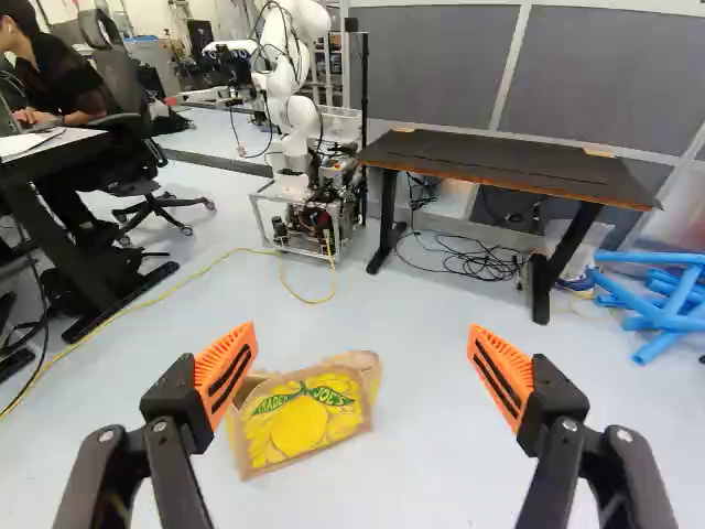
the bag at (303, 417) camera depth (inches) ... 31.1
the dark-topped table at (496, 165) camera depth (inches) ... 40.4
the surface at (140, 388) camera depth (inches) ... 39.7
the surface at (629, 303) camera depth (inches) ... 47.1
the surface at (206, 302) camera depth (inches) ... 53.0
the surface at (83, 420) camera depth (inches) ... 35.9
